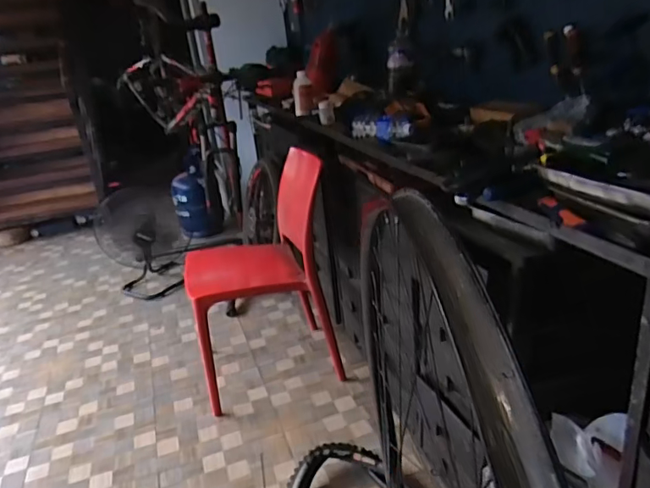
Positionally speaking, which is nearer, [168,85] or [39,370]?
[39,370]

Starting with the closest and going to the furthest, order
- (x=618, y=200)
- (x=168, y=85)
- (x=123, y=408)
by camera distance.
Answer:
1. (x=618, y=200)
2. (x=123, y=408)
3. (x=168, y=85)

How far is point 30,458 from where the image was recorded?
67.28 inches

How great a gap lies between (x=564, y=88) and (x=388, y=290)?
2.299 feet

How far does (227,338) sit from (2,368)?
957 mm

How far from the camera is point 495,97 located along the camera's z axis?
5.143 feet

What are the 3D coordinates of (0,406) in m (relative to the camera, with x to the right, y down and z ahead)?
(-1.251, 0.625, 2.004)

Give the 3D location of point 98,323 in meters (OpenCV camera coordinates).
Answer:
(-1.113, 0.389, 2.555)

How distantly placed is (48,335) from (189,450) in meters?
1.20

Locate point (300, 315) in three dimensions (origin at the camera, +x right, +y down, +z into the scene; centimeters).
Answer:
(-11.1, 33.0, 239.7)

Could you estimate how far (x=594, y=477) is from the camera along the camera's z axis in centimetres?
104.3

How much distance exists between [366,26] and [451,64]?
598mm

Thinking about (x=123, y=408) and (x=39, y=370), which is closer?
(x=123, y=408)

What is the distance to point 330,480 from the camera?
1541mm

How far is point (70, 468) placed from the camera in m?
1.66

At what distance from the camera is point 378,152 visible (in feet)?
4.81

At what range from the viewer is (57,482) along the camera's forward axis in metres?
1.61

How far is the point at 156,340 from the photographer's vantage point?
2.34 meters

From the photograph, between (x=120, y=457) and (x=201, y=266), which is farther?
(x=201, y=266)

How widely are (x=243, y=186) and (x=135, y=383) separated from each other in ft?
3.96

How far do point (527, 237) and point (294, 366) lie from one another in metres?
1.25

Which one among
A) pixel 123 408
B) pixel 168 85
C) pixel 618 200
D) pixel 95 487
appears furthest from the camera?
pixel 168 85

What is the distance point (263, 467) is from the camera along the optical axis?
1575 mm
